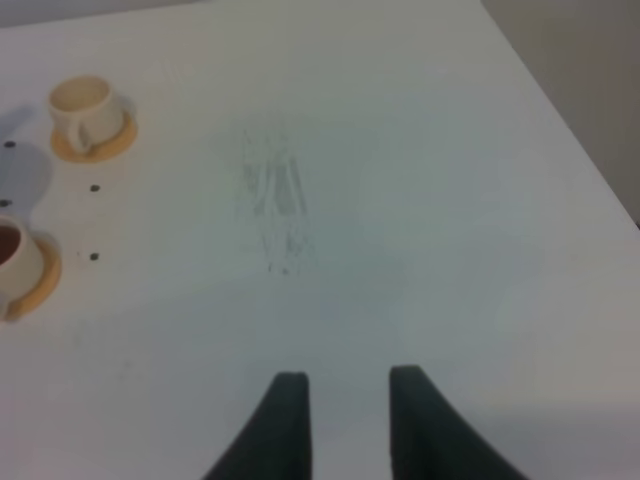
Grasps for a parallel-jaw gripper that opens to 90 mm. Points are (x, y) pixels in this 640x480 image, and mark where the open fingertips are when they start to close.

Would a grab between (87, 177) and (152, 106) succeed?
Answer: No

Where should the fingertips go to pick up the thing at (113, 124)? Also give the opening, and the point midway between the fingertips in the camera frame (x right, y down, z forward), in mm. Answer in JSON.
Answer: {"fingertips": [[43, 135], [135, 107]], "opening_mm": 72, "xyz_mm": [-177, -96, 473]}

